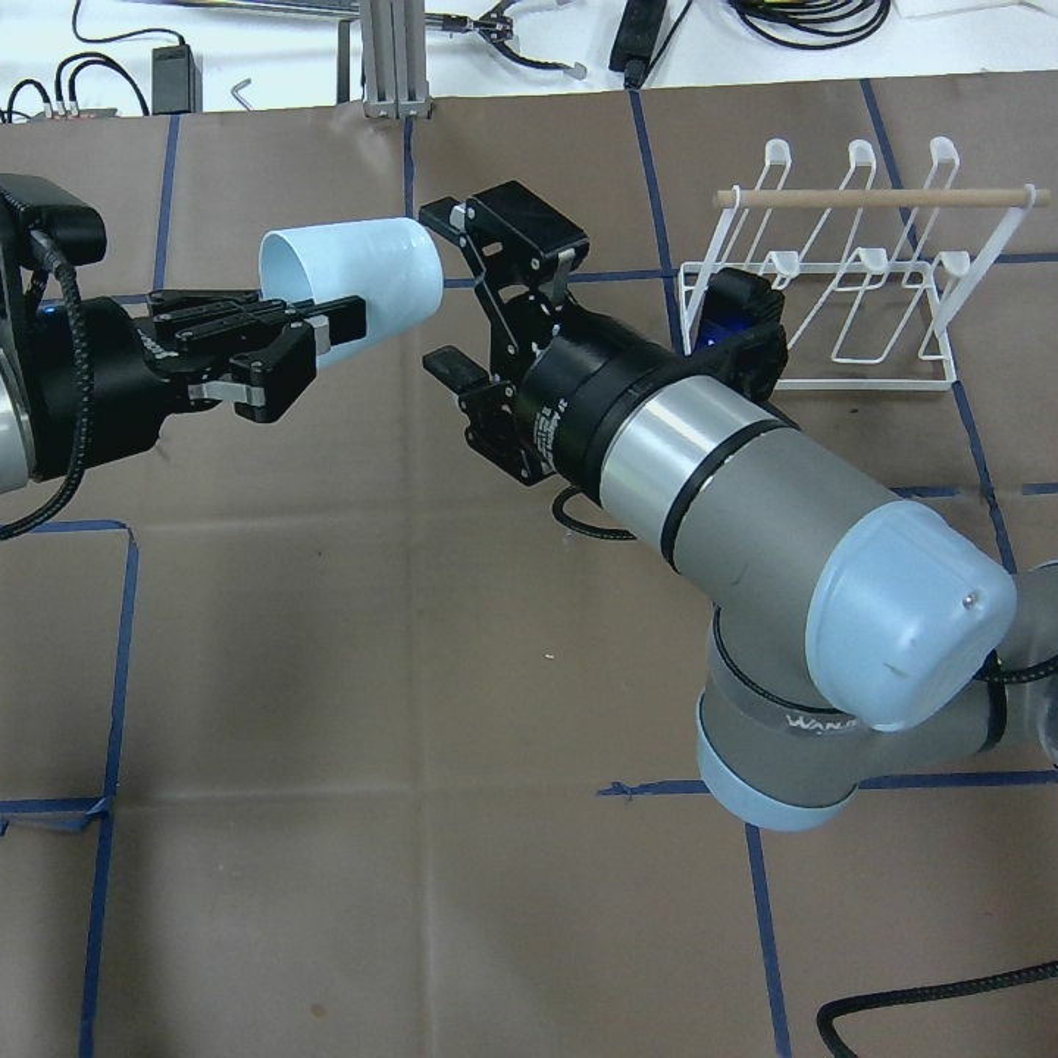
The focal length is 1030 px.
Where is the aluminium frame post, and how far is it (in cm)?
(396, 85), 103.2 cm
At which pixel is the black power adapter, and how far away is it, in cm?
(177, 77), 121.0 cm
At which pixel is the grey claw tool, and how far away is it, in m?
(495, 25), 1.220 m
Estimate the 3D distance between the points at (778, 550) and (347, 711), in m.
0.489
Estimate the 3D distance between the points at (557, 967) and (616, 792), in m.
0.133
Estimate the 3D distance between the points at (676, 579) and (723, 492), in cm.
46.4
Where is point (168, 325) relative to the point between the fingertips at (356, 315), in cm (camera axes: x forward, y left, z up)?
-5.0, 8.8, -1.5
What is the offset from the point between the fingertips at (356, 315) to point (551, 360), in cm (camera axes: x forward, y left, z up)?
-8.1, -9.1, -3.7
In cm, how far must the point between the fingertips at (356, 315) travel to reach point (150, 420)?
13.7
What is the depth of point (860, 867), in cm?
74.8
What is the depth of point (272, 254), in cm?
57.3
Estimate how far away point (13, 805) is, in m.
0.799
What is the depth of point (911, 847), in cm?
75.3
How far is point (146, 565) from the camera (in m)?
0.875
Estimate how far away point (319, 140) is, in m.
1.067
